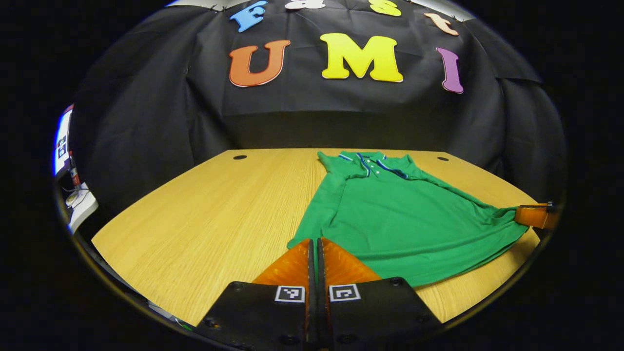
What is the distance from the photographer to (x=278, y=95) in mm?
563

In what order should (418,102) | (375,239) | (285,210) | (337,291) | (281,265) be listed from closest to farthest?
(337,291), (281,265), (375,239), (285,210), (418,102)

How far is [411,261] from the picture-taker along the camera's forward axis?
0.12 metres

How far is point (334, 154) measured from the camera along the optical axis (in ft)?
1.91

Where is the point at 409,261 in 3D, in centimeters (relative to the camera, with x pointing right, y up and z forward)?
(11.0, -10.5, 12.5)

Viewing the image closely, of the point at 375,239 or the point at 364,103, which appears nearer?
the point at 375,239

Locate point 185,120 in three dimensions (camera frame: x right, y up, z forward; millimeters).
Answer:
(-612, 324, 528)

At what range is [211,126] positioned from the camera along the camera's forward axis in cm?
60.1

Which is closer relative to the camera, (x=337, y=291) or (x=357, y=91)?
(x=337, y=291)

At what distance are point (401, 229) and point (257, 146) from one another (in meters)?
0.66

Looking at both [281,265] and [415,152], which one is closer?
[281,265]

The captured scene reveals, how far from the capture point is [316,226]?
0.20 meters

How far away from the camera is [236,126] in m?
0.61

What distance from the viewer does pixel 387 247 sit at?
0.15 meters

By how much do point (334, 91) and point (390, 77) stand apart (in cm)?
26.9

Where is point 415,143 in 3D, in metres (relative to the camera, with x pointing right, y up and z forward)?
(0.486, 0.188, 0.597)

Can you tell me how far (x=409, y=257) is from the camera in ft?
0.43

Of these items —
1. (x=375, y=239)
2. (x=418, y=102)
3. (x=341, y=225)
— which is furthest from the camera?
(x=418, y=102)

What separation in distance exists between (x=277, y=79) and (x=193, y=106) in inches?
17.33

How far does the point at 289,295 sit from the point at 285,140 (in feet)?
2.14

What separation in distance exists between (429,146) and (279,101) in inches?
29.13

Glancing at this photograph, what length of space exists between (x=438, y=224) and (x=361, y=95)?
0.59 metres

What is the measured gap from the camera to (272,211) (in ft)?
0.78
